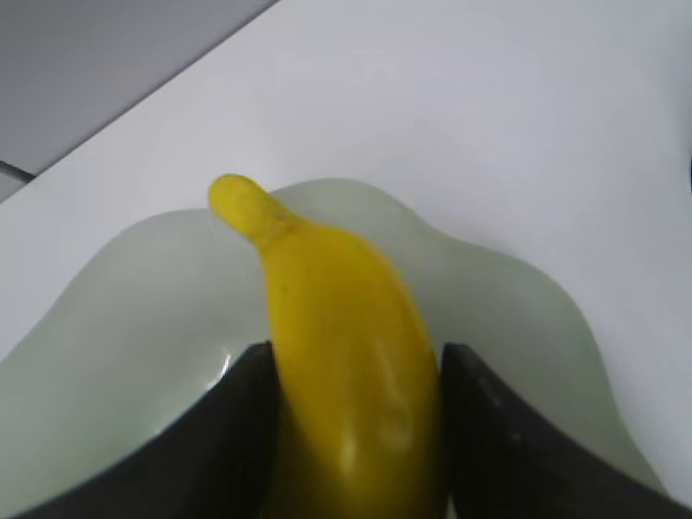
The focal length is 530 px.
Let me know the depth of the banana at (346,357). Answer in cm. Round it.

Approx. 10 centimeters.

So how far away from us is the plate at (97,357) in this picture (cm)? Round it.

Approx. 18 centimeters.

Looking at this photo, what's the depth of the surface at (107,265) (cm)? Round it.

Approx. 18 centimeters.

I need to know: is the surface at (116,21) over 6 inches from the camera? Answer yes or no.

Yes.

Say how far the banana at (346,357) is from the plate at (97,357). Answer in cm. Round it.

Approx. 12 centimeters.

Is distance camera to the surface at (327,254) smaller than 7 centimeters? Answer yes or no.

No.

